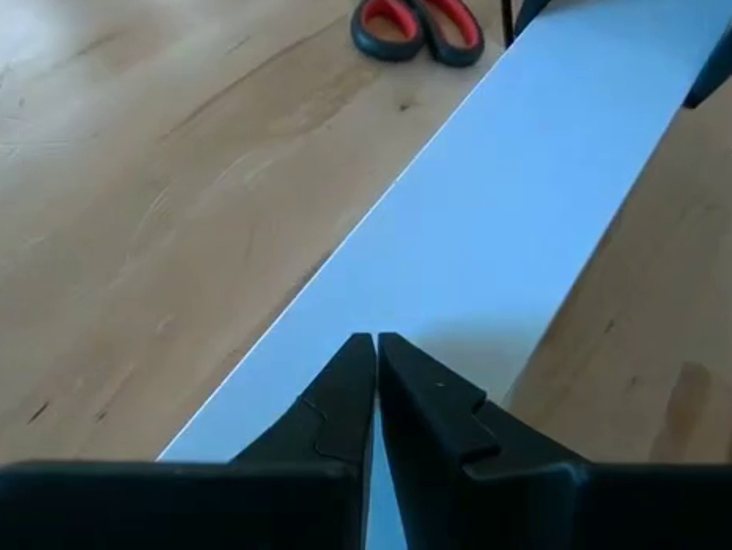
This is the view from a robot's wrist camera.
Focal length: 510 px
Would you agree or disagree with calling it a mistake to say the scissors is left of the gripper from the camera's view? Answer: Agree
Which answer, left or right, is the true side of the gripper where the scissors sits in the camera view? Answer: Right
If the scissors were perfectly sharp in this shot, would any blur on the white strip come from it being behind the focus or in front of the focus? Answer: In front of the focus
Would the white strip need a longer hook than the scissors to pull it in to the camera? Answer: No
